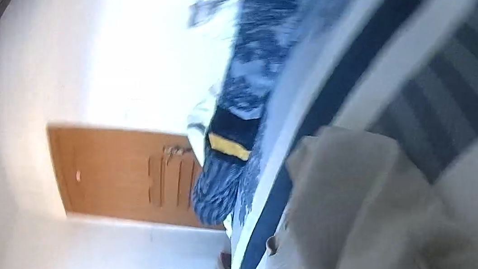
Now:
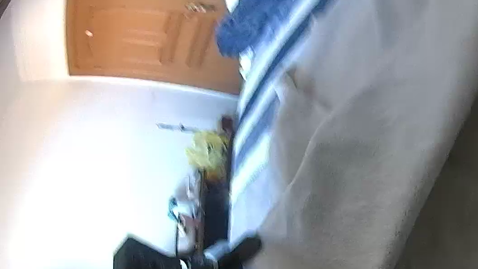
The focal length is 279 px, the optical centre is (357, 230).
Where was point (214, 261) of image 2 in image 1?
moved
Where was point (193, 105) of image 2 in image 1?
[192, 245]
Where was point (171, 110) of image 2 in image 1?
[171, 251]
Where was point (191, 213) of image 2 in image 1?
out of view
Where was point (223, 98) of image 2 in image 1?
[220, 234]
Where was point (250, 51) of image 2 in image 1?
[229, 215]
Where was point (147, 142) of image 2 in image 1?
out of view
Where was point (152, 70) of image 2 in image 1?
[144, 212]
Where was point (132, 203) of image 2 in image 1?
out of view
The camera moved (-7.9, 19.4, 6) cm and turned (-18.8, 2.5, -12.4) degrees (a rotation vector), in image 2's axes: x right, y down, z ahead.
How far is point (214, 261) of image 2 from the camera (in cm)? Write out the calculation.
Same point in image 1: it moved, so can't triangulate
Depth by eye ≈ 20.3 cm
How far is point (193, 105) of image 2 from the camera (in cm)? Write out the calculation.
Same point in image 1: (192, 245)
Lens distortion: too large to triangulate
Depth by eye ≈ 196.7 cm
